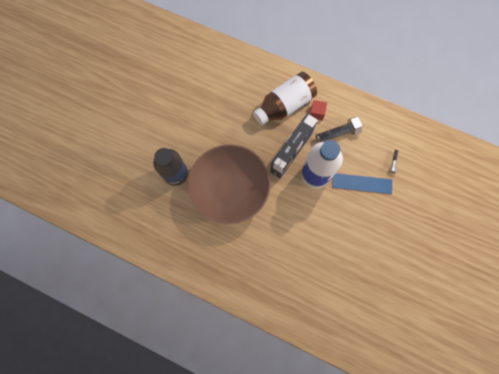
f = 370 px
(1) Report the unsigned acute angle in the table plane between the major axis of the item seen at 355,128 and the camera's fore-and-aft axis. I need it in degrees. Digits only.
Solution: 71
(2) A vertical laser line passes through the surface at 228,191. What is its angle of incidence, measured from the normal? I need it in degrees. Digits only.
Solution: 0
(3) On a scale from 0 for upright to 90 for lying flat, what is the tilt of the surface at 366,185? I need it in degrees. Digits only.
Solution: 90
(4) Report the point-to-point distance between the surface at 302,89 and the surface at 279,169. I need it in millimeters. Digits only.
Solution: 161
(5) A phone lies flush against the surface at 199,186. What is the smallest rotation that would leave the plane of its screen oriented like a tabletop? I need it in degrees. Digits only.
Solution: 49
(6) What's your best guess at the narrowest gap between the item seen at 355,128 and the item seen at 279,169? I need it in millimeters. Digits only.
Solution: 7
